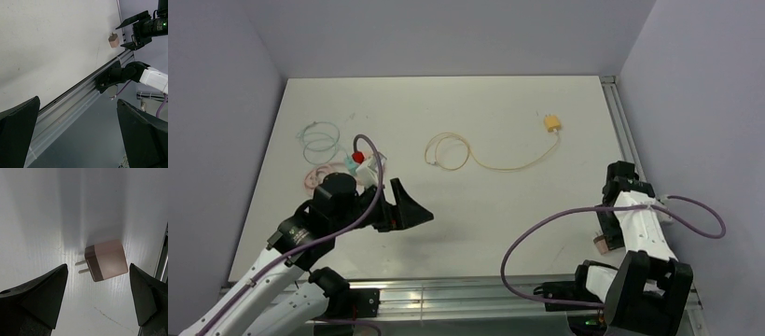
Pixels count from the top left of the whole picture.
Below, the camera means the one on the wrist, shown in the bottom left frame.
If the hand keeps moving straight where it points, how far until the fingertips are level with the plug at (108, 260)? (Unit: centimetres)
1.2 centimetres.
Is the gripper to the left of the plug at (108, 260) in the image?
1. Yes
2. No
1
